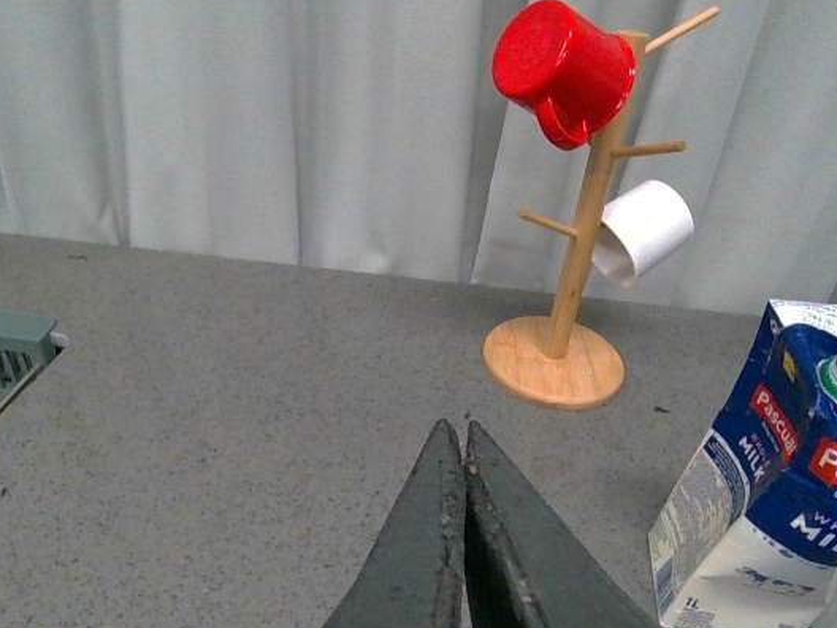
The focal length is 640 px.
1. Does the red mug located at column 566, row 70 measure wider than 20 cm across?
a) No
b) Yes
a)
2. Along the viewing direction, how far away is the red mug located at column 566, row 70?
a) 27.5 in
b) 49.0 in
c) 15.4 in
c)
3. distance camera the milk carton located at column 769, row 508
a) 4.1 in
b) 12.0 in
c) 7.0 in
b)
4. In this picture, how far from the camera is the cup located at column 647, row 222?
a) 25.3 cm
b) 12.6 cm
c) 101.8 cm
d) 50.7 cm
d)
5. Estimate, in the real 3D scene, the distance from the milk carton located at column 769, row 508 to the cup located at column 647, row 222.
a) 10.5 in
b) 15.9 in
a)
